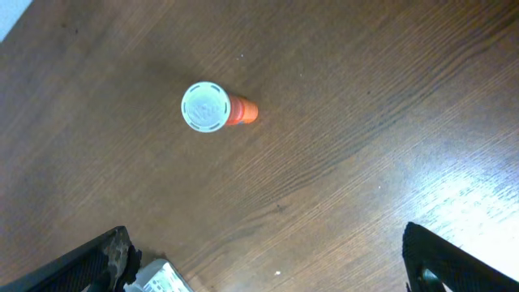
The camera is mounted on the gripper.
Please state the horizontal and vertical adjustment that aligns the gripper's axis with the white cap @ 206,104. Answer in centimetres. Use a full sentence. Aligning the claw with the white cap @ 206,104 in the gripper's own frame takes 3.5 cm to the left and 2.2 cm up.
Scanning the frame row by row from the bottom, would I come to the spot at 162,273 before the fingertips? Yes.
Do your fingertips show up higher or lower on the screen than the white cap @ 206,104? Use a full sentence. In the picture, the fingertips appear lower than the white cap @ 206,104.
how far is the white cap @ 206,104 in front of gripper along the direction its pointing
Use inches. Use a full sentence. The white cap @ 206,104 lies ahead of the gripper tips, along the gripper axis, by 4.1 in.
